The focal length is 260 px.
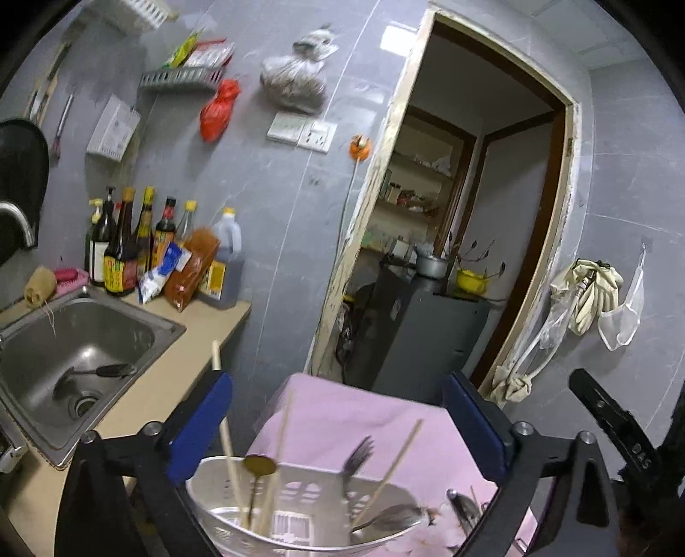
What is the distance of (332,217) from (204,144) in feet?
1.432

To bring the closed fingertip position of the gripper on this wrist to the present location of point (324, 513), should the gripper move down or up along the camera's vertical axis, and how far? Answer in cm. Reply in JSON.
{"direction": "down", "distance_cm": 18.3}

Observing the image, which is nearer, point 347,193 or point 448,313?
point 347,193

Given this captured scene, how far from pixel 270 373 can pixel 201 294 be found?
34.2 centimetres

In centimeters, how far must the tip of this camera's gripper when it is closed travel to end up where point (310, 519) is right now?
21.8

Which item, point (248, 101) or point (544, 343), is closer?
point (248, 101)

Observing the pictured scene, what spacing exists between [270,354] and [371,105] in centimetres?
79.2

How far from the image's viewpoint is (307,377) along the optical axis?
50.5cm

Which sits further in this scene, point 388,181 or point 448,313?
point 388,181

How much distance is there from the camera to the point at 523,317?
0.812m

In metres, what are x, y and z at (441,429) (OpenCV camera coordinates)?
(0.209, 0.264, 0.460)

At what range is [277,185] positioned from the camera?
25.00 inches

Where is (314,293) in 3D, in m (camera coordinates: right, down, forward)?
(-0.068, -0.015, 0.736)

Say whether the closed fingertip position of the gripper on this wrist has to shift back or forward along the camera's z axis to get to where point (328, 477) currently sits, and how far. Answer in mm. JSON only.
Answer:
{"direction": "forward", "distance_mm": 59}

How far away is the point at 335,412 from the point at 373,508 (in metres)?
0.247

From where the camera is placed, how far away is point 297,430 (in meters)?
0.362

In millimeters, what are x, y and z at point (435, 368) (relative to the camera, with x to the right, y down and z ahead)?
(503, 364, 1276)

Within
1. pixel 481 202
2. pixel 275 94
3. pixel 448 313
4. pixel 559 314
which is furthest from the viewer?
pixel 481 202

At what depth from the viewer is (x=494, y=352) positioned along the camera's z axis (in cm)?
91.7

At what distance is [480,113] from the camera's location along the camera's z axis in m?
1.533

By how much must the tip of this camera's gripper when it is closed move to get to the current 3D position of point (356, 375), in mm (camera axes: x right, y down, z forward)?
(112, 436, 1429)

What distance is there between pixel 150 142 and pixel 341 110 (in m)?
0.595

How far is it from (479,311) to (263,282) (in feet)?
3.442

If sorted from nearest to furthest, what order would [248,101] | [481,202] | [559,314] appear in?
[248,101] → [559,314] → [481,202]

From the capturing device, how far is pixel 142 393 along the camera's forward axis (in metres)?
0.298

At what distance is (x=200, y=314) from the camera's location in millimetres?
577

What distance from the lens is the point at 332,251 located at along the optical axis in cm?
70.2
